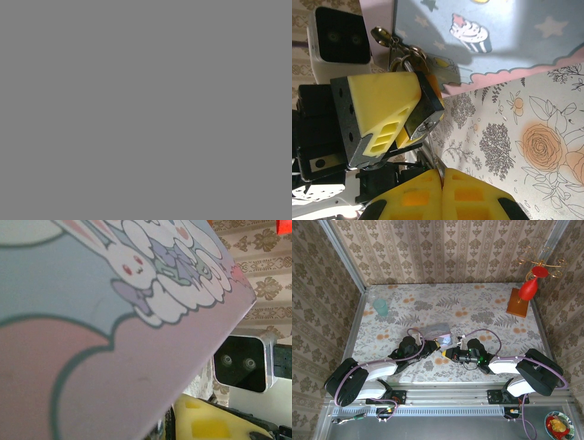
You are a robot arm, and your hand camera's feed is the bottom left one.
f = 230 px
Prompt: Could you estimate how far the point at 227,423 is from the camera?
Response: 2.7 inches

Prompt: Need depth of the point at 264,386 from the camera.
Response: 6.2 inches

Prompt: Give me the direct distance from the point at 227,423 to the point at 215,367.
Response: 4.6 inches

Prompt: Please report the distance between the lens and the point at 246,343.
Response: 6.3 inches

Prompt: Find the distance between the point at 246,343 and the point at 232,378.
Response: 1.2 inches

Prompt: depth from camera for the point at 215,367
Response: 7.1 inches

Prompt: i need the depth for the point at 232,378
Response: 6.8 inches

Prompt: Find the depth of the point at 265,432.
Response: 2.5 inches

